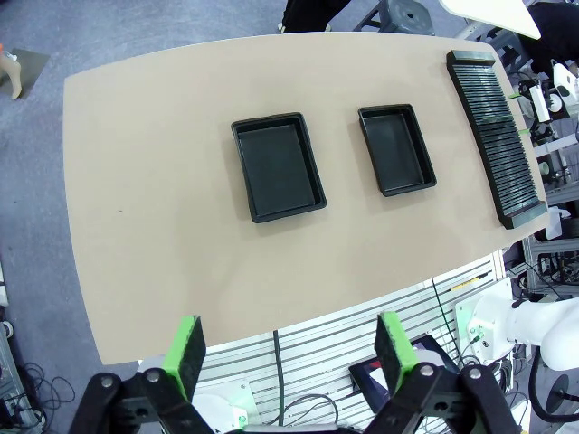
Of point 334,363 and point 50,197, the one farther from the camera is point 50,197.
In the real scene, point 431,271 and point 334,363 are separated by 32 cm, point to point.
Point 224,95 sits 60 cm from the camera.
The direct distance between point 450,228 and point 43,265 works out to 165 cm.
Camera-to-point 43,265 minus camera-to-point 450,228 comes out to 56 cm.
